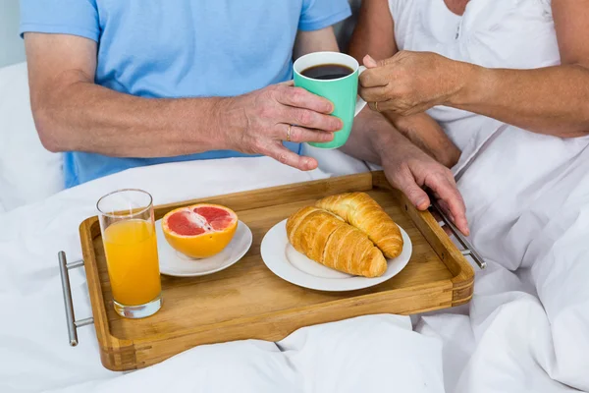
what is distance between the wooden breakfast tray @ 263,290 and the teal coffee mug @ 332,87
=> Approximately 0.25 m.
How far into the scene is the teal coffee mug, counting from the camera?
=> Approximately 1.33 m.
How long do you think the white plate with croissant @ 338,244 is?
=> Approximately 0.18 m.
What width must the gripper clear to close on the teal coffee mug?
=> Approximately 0.08 m.
What's the physical length of the drinking glass @ 131,252?
=> Approximately 0.14 m.
The croissant @ 334,243: how wide?
=> Approximately 0.06 m.
